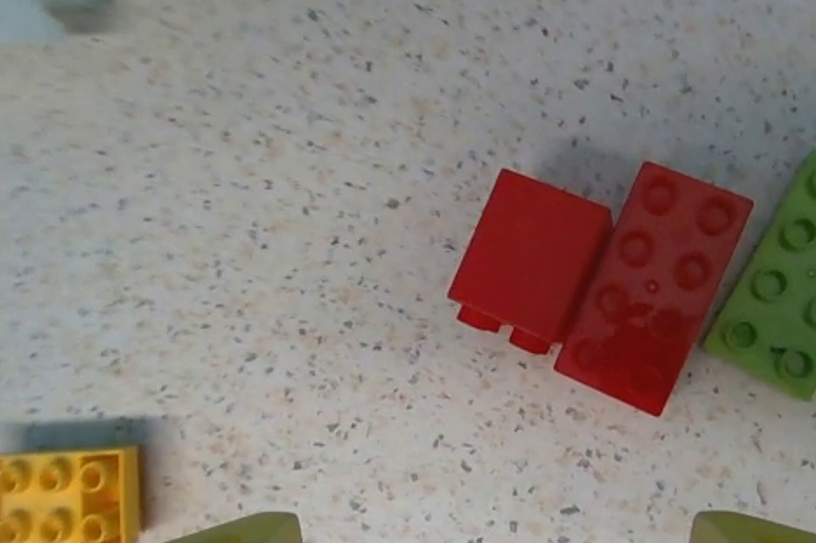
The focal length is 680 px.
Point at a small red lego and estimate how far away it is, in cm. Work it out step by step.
Location: (665, 260)
Edges: (607, 392), (700, 181)
Size in the image = sqrt((700 - 607)^2 + (392 - 181)^2) = 231 px
Real size: about 6.2 cm
Depth = focal length * real size / size in the image = 680 * 6.2 / 231 = 18.3 cm
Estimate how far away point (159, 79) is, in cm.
24.6
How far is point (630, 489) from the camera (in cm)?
19.9
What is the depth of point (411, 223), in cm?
22.1
